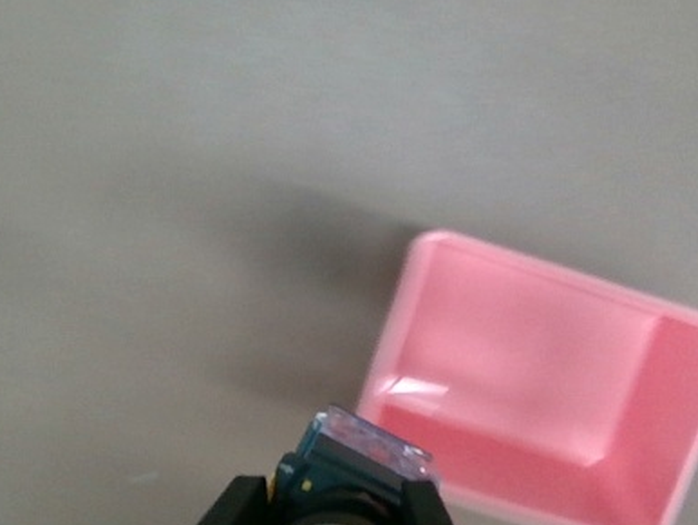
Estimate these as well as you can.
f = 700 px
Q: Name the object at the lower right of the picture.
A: It is an empty pink rectangular bin with rounded corners.
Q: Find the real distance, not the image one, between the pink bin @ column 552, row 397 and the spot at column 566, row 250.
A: Estimated: 7.8 centimeters.
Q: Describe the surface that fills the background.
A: It is a plain, smooth grey surface.
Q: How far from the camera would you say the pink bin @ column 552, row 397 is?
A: Depth: 36.4 centimeters.
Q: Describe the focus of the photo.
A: Soft and slightly blurry.
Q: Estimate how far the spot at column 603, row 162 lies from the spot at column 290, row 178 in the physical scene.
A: About 15.7 centimeters, straight-line.
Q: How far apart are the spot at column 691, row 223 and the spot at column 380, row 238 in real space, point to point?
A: Best guess: 15.8 centimeters.
